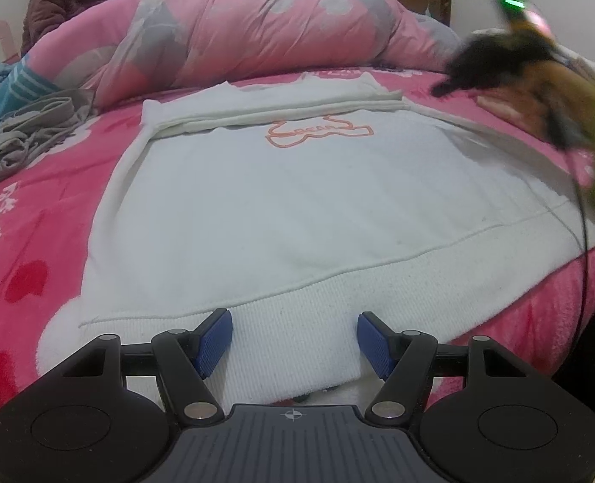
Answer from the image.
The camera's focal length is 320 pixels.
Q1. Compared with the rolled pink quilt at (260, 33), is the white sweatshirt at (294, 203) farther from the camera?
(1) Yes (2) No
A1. 2

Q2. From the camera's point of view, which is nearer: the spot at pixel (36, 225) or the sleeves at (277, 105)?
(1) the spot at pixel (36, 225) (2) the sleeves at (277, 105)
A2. 1

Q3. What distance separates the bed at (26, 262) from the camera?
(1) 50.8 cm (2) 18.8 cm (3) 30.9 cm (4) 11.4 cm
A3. 2

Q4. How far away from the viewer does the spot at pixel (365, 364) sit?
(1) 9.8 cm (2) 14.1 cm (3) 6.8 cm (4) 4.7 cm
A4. 2

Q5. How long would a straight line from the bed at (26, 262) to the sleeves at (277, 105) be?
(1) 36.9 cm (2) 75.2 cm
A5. 1

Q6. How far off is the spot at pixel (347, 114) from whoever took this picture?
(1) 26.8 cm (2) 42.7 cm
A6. 2

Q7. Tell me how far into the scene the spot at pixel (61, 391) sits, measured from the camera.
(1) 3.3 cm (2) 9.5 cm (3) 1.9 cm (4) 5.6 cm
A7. 4

